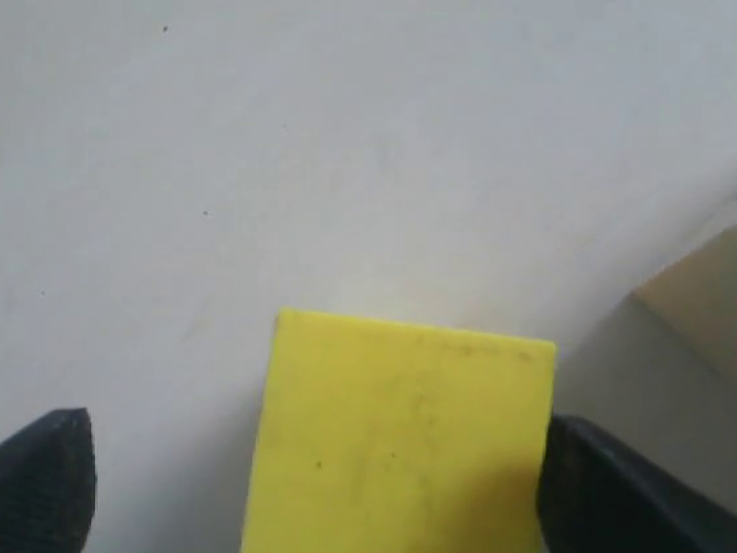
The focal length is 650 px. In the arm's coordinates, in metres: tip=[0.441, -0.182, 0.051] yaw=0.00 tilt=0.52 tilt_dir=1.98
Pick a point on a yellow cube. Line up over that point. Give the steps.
Yellow cube: at (398, 455)
Spot straight below the gripper: (342, 449)
Gap right in the image ≈ 0.011 m
Gap up in the image ≈ -0.001 m
Image right, in the arm's axes = (cos(yaw), sin(yaw)) = (cos(0.00), sin(0.00)) = (1.000, 0.000)
Image up, in the arm's axes = (-sin(yaw), cos(yaw)) = (0.000, 1.000)
Move = gap right · image right + gap up · image up = 0.011 · (1.000, 0.000) + (-0.001) · (0.000, 1.000) = (0.011, -0.001) m
New position = tip + move = (0.441, -0.182) + (0.011, -0.001) = (0.452, -0.183) m
Distance to move = √(0.011² + (-0.001)²) = 0.011 m
Already lined up (within 0.02 m)? 0.011 < 0.02, so yes
